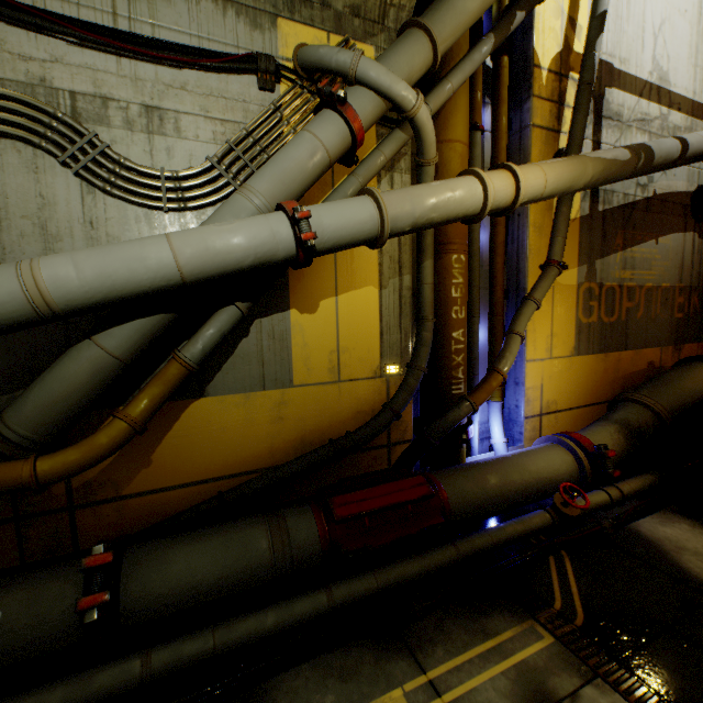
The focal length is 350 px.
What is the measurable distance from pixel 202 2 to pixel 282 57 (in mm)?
940

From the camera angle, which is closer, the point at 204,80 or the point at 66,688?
the point at 66,688

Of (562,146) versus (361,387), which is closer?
(361,387)

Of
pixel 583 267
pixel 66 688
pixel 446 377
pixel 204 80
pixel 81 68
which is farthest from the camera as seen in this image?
pixel 583 267

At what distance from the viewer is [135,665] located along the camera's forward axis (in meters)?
2.68

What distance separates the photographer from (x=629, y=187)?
7.16 meters

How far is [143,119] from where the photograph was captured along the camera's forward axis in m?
3.75

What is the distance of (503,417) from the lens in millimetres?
6906

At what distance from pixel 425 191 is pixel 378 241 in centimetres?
77

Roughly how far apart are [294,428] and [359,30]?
17.5ft

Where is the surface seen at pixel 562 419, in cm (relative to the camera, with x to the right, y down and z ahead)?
(417, 133, 694)

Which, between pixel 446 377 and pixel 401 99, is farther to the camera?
pixel 446 377

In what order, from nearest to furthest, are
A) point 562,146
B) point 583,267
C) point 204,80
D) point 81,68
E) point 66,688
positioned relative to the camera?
1. point 66,688
2. point 81,68
3. point 204,80
4. point 562,146
5. point 583,267

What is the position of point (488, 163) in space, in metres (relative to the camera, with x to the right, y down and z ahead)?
(2.42, -3.33, 6.21)

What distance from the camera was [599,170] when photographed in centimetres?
493

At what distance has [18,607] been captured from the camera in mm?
2742

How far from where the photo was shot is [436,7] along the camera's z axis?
165 inches

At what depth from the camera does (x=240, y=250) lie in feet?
10.2

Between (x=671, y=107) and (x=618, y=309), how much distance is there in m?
4.50

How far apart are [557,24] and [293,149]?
5826mm

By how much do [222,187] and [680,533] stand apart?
7.11 m

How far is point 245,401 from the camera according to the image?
4434 millimetres

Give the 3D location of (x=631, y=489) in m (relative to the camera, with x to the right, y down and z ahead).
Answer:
(4.07, 2.01, 5.12)
